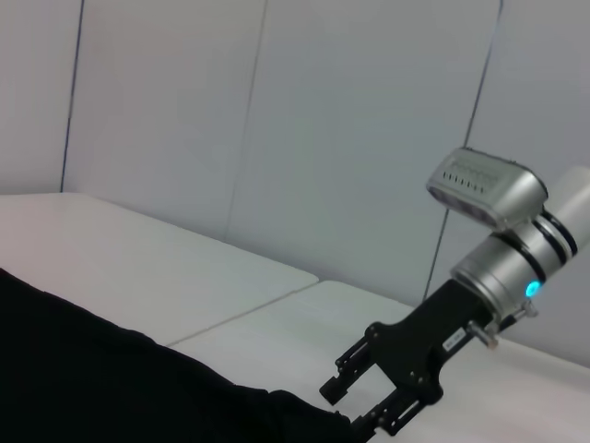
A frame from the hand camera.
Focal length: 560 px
**Can you estimate how far the point at column 53, row 146 is from the point at column 44, row 146 in inches? Return JSON.**
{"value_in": 0.8}

**Compute the depth of the point at column 53, row 146 in camera coordinates. (in inches) Return JSON.**
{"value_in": 42.6}

**Distance from camera to the point at column 96, row 59 minus distance to the point at column 94, row 227: what is it in inches? Return JSON.**
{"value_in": 6.0}

**What's the distance to the point at column 163, row 44 from the camera position in inches? Return JSON.**
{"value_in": 40.8}

